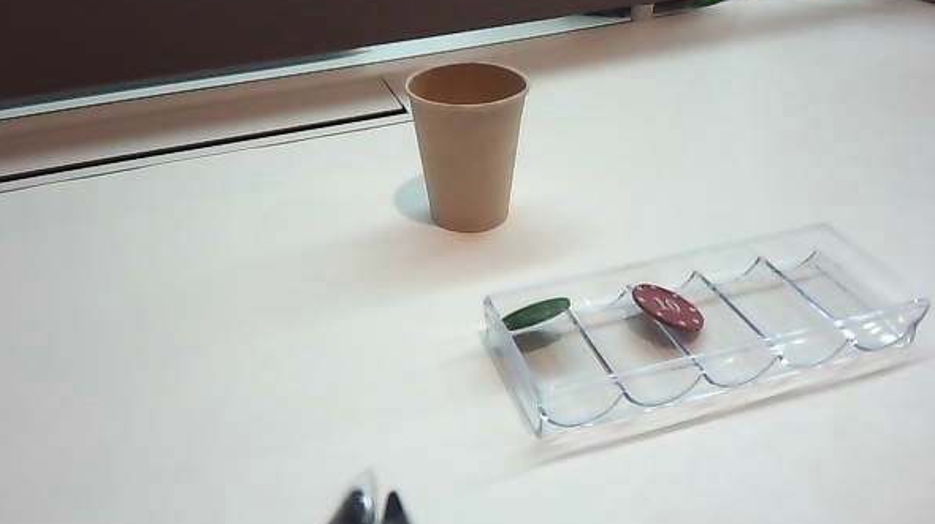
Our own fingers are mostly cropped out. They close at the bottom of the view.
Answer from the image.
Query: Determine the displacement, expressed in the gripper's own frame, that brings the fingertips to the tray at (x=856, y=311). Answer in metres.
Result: The fingertips will meet the tray at (x=856, y=311) after a gripper-frame move of 0.224 metres right, 0.140 metres down and 0.249 metres forward.
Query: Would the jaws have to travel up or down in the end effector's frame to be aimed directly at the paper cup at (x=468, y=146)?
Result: For pointing at the paper cup at (x=468, y=146), the required vertical shift in the gripper's frame is down.
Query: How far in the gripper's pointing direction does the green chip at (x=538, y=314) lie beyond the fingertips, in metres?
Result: 0.230 metres or so.
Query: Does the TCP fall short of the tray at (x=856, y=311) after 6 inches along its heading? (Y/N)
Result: Y
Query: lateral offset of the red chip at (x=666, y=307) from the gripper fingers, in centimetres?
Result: Probably 12.3 centimetres right.
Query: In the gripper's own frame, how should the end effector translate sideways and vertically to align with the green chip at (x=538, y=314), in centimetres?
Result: Move the gripper 5.5 centimetres right and 13.0 centimetres down.
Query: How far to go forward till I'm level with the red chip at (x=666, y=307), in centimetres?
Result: Approx. 24.4 centimetres.
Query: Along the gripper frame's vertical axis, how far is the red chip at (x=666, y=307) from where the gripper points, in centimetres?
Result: The up/down move of the end effector in its own frame that lines it up with the red chip at (x=666, y=307) is 13.5 centimetres down.
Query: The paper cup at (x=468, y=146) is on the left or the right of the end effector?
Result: Right, I think.
